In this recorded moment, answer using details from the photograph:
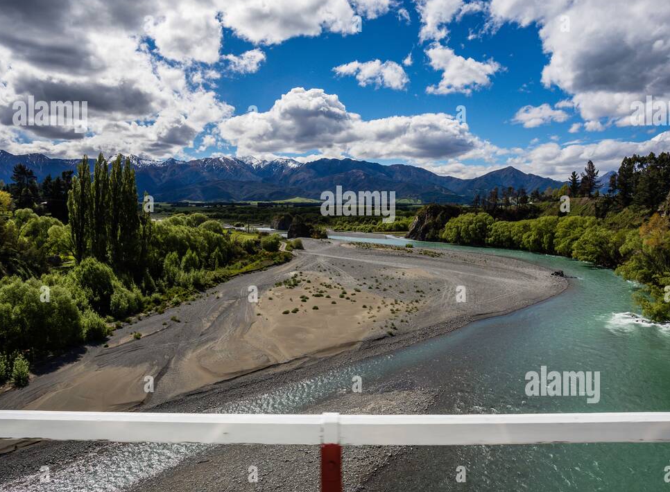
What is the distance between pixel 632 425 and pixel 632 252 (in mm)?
51085

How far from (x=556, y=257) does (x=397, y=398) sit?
204ft

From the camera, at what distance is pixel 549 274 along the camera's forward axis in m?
46.9

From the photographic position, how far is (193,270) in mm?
39254

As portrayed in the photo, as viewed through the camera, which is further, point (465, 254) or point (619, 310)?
point (465, 254)

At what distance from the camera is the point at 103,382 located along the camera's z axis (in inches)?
687

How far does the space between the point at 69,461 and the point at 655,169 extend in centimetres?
9701

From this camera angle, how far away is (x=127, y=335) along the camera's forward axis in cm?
2331

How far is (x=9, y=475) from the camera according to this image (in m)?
11.9

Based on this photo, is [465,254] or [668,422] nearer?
[668,422]

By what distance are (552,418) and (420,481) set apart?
36.7 ft

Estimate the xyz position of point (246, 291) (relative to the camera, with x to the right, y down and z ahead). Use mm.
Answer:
(-8685, 4527, 36653)

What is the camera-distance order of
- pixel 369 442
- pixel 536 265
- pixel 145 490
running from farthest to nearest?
1. pixel 536 265
2. pixel 145 490
3. pixel 369 442

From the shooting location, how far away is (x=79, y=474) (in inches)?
467

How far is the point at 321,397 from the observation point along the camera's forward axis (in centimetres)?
1683

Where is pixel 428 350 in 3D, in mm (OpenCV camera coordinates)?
(5907, 6538, 22089)

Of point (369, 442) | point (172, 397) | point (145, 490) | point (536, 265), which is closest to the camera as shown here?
point (369, 442)

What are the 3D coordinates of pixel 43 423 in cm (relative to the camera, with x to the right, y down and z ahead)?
(-170, 104, 225)

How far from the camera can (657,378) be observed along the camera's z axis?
17.1 m

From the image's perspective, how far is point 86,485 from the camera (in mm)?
11557

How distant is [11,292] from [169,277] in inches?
685

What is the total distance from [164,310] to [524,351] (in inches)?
1027

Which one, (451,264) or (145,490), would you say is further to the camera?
(451,264)
